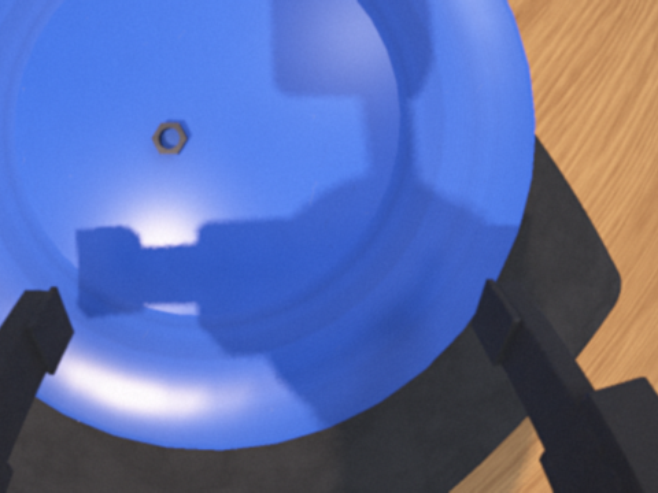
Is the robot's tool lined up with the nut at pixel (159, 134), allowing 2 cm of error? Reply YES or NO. NO
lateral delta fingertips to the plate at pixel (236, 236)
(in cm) 1.1 cm left.
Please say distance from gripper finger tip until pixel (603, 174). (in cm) My estimate: 16.6 cm.
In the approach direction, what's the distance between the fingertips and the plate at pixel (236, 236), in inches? Roughly 1.6 in.
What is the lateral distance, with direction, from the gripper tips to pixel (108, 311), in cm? Maybe 5.6 cm left.
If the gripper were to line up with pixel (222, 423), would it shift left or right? Hmm, left.
